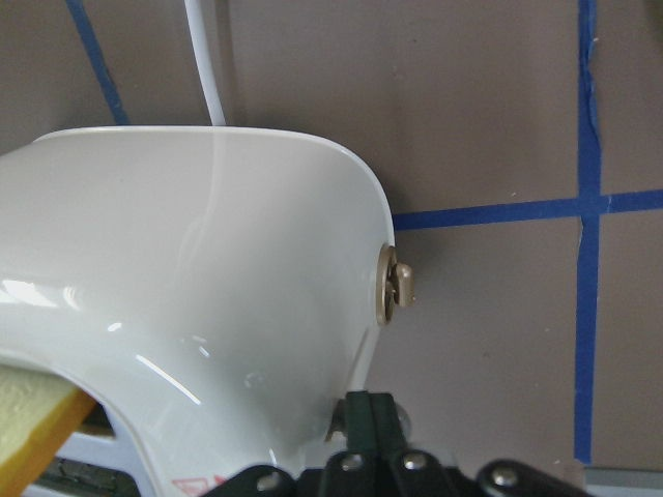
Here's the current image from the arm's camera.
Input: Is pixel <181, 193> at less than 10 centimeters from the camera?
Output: no
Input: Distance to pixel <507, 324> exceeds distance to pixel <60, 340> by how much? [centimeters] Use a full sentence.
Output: From the viewpoint, pixel <507, 324> is farther than pixel <60, 340> by approximately 14.7 centimeters.
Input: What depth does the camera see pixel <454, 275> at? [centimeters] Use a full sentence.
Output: In camera coordinates, pixel <454, 275> has a depth of 26.9 centimeters.
